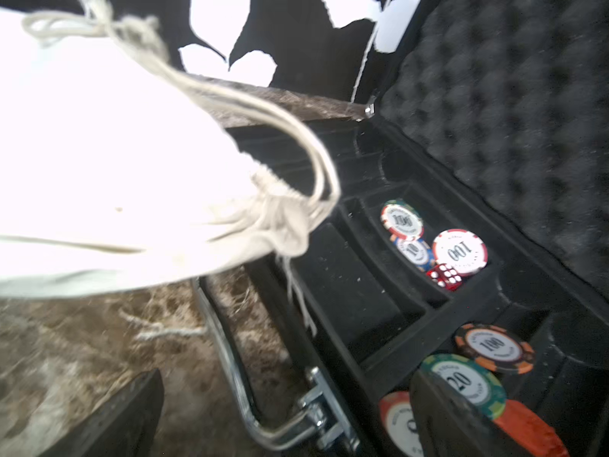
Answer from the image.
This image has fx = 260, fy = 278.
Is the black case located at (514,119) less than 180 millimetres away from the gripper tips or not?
No

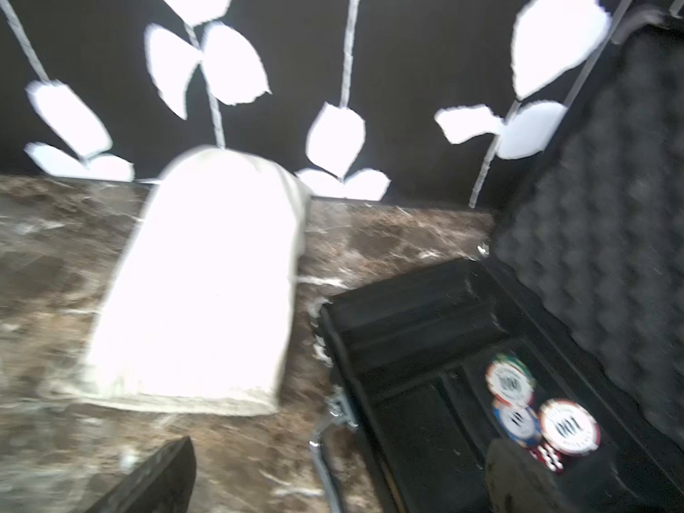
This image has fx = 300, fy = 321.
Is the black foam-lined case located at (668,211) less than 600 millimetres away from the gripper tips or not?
Yes

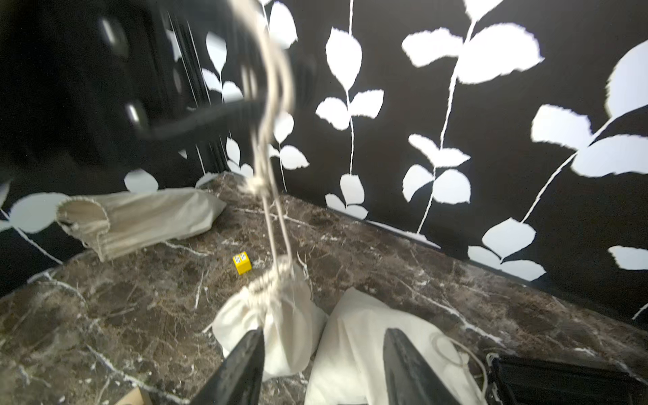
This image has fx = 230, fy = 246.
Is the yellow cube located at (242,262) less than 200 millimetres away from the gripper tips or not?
No

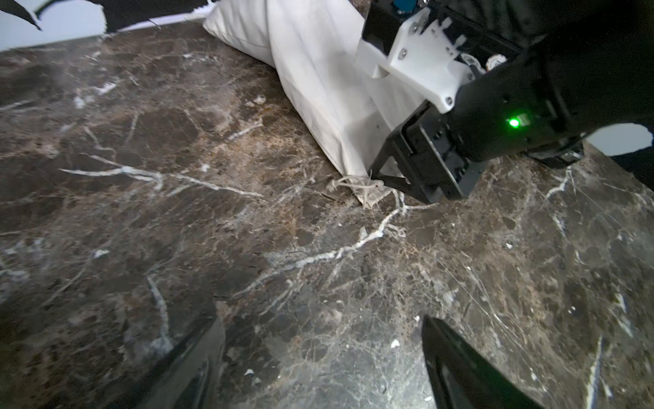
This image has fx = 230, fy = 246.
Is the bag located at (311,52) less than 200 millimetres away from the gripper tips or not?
No

